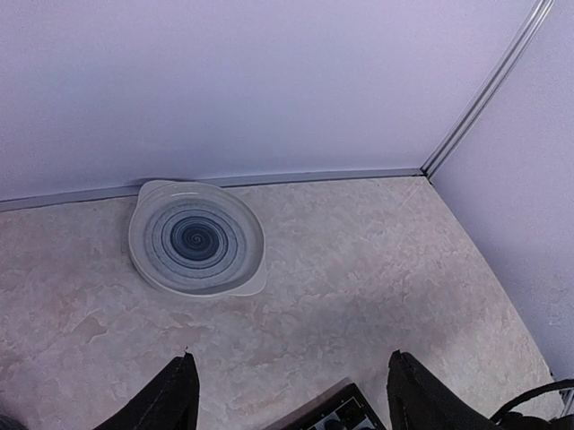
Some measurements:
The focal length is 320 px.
Depth check: which is nearer the camera, the spot at <325, 227> or the spot at <326, 313>?
Answer:
The spot at <326, 313>
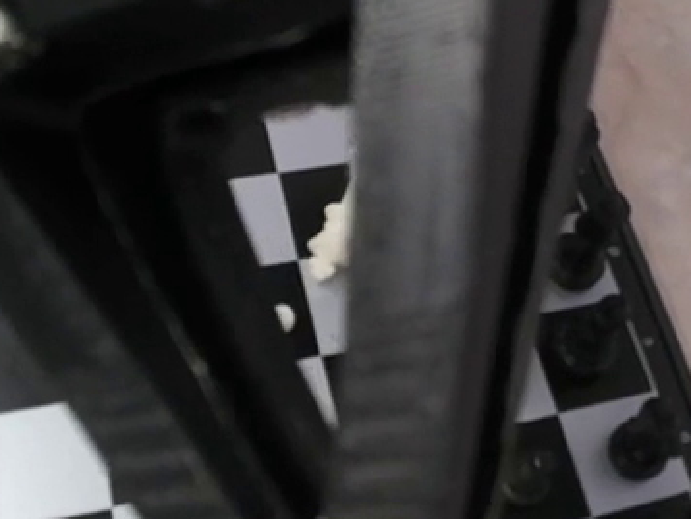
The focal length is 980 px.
Depth check: which is nearer the camera, the spot at <184, 14> or the spot at <635, 465>?
Answer:
The spot at <184, 14>
